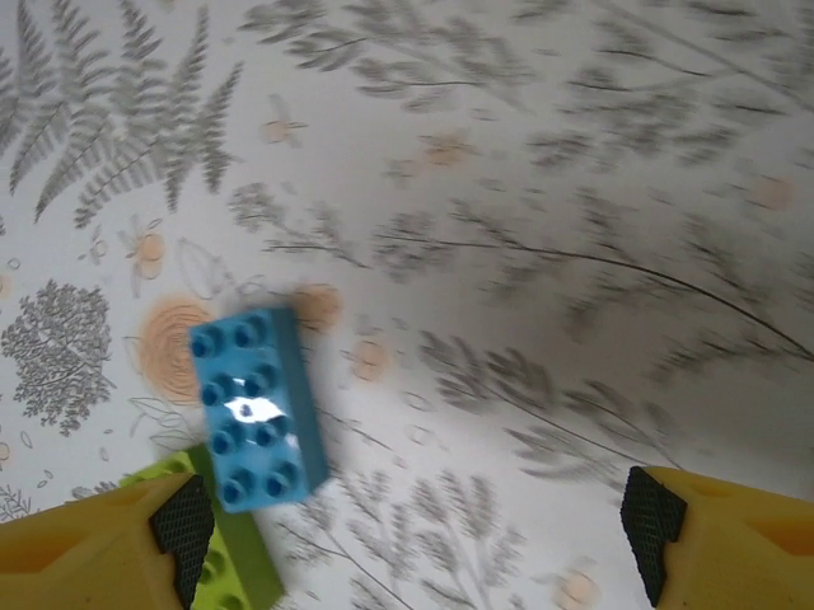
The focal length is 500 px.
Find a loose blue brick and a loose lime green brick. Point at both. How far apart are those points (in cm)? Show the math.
Loose blue brick: at (255, 411), depth ≈ 16.1 cm
Loose lime green brick: at (241, 571), depth ≈ 16.7 cm
Offset in the image plane ≈ 5.6 cm
Depth offset = 16.7 − 16.1 = 0.6 cm
Distance = √(offset in the image plane² + depth offset²) = √(5.6² + 0.6²) = 5.6 cm
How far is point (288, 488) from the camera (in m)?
0.155
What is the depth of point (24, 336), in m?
0.208
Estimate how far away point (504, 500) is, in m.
0.161
